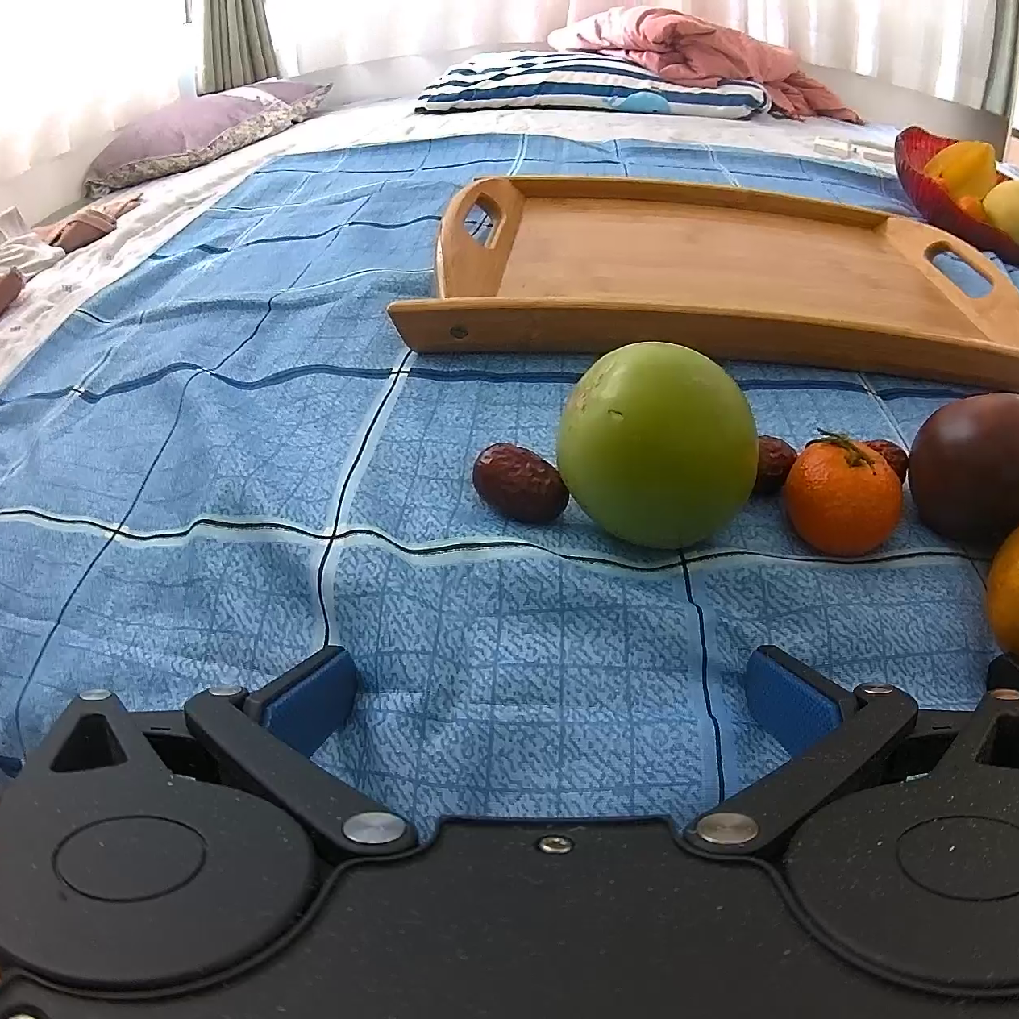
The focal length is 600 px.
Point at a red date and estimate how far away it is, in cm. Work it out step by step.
Position in the image: (519, 482)
Opposite edges: (479, 453), (560, 515)
Size in pixels = sqrt((560 - 479)^2 + (515 - 453)^2) = 102 px
Actual size ≈ 3.2 cm
Depth = focal length * actual size / size in pixels = 600 * 3.2 / 102 = 18.8 cm
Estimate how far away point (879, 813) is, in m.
0.057
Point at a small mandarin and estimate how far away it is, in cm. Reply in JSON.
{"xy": [844, 497], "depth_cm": 16.7}
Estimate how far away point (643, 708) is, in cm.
14.0
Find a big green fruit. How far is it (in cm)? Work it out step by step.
Position in the image: (655, 444)
Opposite edges: (579, 381), (738, 510)
Size in pixels = sqrt((738 - 579)^2 + (510 - 381)^2) = 205 px
Actual size ≈ 5.8 cm
Depth = focal length * actual size / size in pixels = 600 * 5.8 / 205 = 17.0 cm
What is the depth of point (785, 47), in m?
1.214
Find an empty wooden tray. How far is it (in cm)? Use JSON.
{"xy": [719, 267], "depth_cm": 33.6}
